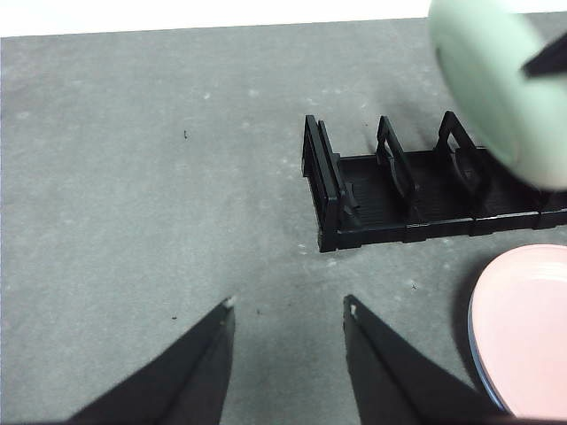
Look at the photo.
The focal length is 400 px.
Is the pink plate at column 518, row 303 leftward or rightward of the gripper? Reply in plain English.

Looks like right.

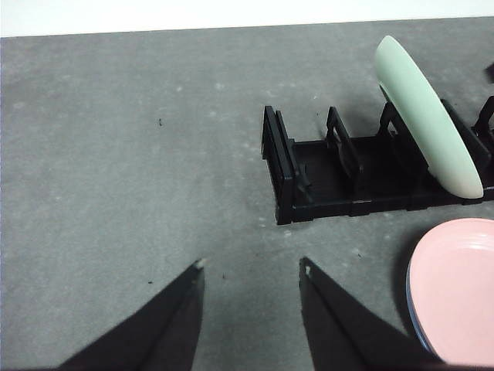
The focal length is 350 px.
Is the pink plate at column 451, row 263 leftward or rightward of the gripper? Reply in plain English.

Looks like right.

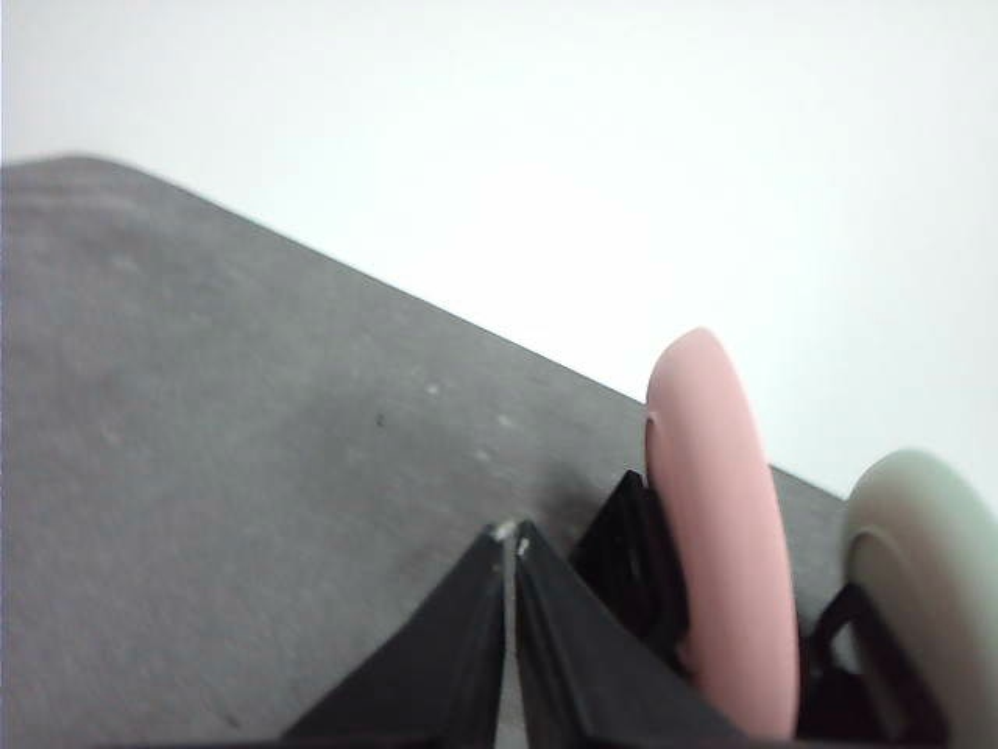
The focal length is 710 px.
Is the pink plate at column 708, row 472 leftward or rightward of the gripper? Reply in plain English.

Looks like right.

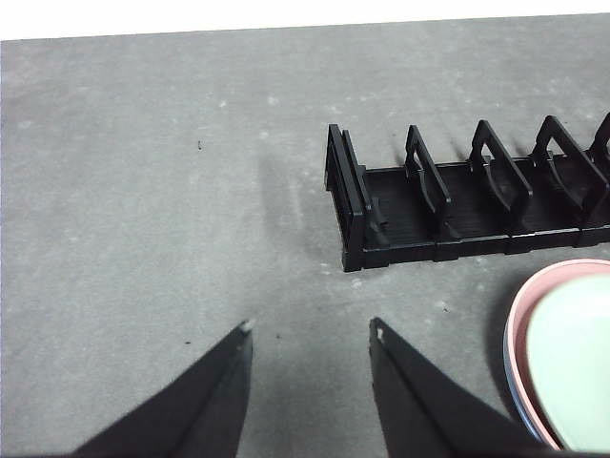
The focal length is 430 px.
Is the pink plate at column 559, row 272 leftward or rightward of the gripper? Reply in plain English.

Looks like right.

